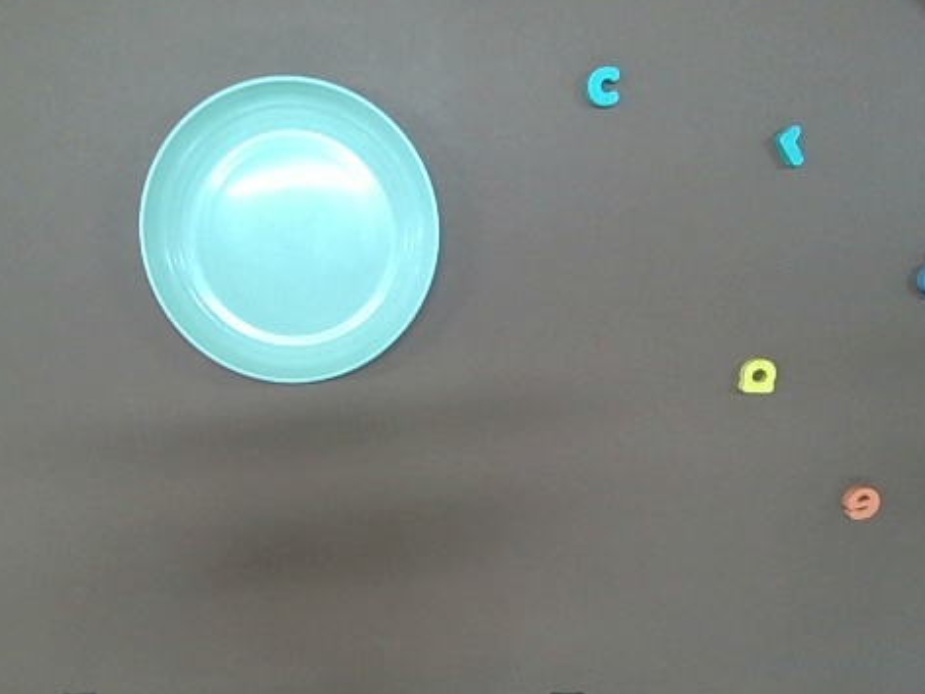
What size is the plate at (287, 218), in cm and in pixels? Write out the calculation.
Real size ≈ 19.6 cm
Opposite edges: (289, 77), (289, 381)
Apparent size = 381 - 77 = 304 px
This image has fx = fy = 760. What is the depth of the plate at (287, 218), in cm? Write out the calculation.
Depth = focal length × real size / apparent size = 760 × 19.6 / 304 = 49.0 cm
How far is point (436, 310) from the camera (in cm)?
54.0
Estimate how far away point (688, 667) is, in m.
0.614
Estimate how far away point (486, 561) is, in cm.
58.4
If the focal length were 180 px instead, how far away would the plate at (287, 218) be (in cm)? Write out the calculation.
Depth = focal length × real size / apparent size = 180 × 19.6 / 304 = 11.6 cm
